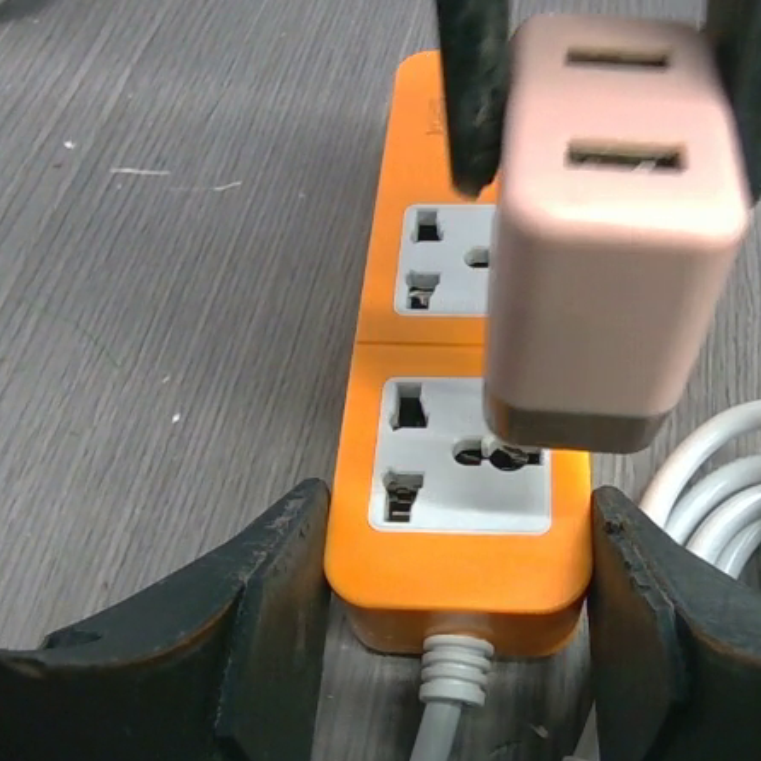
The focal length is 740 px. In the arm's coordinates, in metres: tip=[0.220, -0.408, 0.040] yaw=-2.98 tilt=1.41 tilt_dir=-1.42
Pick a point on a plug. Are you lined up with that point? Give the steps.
Plug: pixel (625, 203)
Where the gripper would land, going straight down: (455, 502)
Offset right in the image ≈ 0.013 m
Offset up in the image ≈ -0.006 m, after correcting for the viewing angle (in raw pixels, the point is above the landing spot)
Image right, in the arm's axes = (cos(yaw), sin(yaw)) = (cos(-2.98), sin(-2.98)) = (-0.987, -0.161)
Image up, in the arm's axes = (-sin(yaw), cos(yaw)) = (0.161, -0.987)
Move = offset right × image right + offset up × image up = 0.013 × (-0.987, -0.161) + (-0.006) × (0.161, -0.987) = (-0.014, 0.004) m
New position = tip + move = (0.220, -0.408) + (-0.014, 0.004) = (0.206, -0.404) m
Distance to move = √((-0.014)² + 0.004²) = 0.015 m
Lined up (within 0.02 m)? 0.015 < 0.02, so yes
